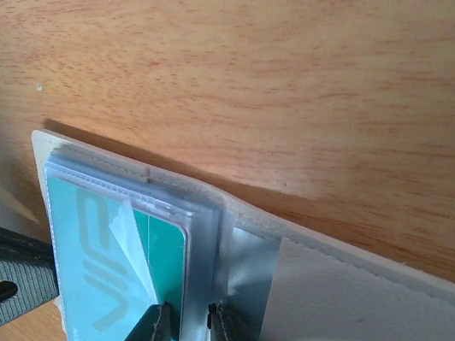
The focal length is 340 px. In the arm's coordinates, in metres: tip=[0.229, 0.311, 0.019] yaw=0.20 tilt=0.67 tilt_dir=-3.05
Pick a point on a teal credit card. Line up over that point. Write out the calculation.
Teal credit card: pixel (106, 294)
Where the gripper would land: (190, 321)
Error right in the image ~ -0.031 m
Error up in the image ~ -0.002 m
Image right, in the arm's axes = (cos(yaw), sin(yaw)) = (cos(0.20), sin(0.20)) = (0.980, 0.199)
Image up, in the arm's axes = (-sin(yaw), cos(yaw)) = (-0.199, 0.980)
Move = error right * image right + error up * image up = -0.031 * (0.980, 0.199) + (-0.002) * (-0.199, 0.980) = (-0.030, -0.008) m
Goal = tip + move = (0.229, 0.311) + (-0.030, -0.008) = (0.199, 0.303) m
Distance to move = sqrt((-0.030)**2 + (-0.008)**2) = 0.031 m
Lined up to begin with (within 0.02 m)? 0.031 >= 0.02, so no
